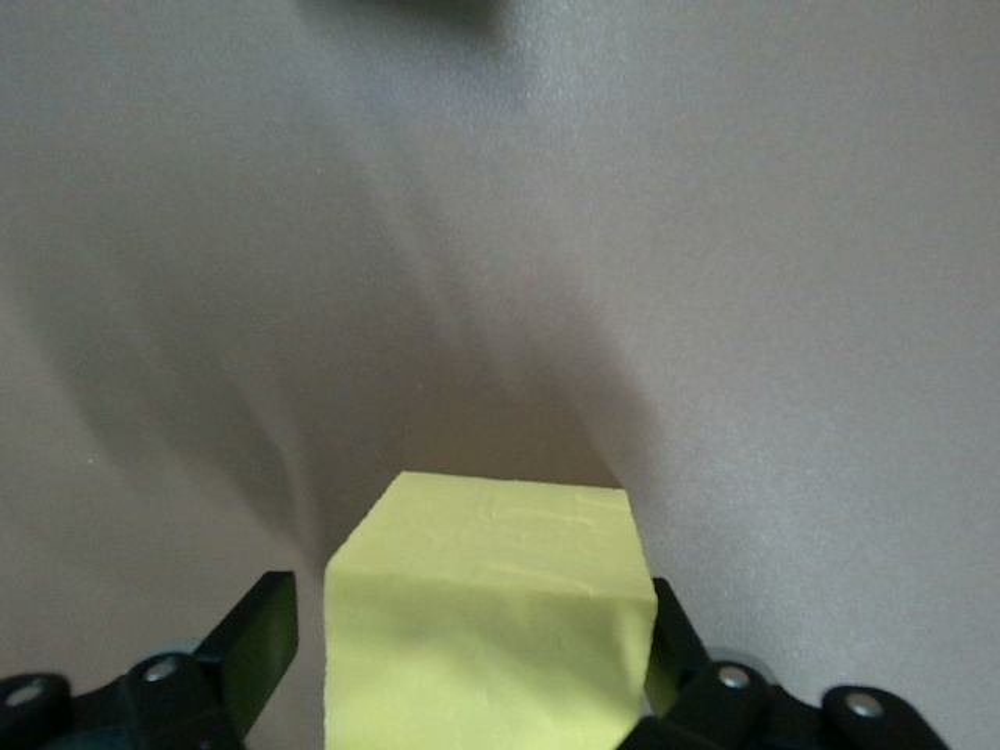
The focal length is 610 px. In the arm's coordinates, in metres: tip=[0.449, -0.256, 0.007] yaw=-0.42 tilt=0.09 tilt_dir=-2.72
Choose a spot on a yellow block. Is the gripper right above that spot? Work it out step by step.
Yellow block: pixel (491, 605)
Spot straight below the gripper: (466, 610)
Gap right in the image: about 0.011 m
Gap up in the image: about 0.027 m
Image right, in the arm's axes = (cos(yaw), sin(yaw)) = (cos(-0.42), sin(-0.42)) = (0.913, -0.408)
Image up, in the arm's axes = (-sin(yaw), cos(yaw)) = (0.408, 0.913)
Move = gap right * image right + gap up * image up = 0.011 * (0.913, -0.408) + 0.027 * (0.408, 0.913) = (0.021, 0.020) m
Target = tip + move = (0.449, -0.256) + (0.021, 0.020) = (0.470, -0.236) m
Distance to move = sqrt(0.021^2 + 0.020^2) = 0.029 m
Lined up (within 0.02 m)? 0.029 >= 0.02, so no
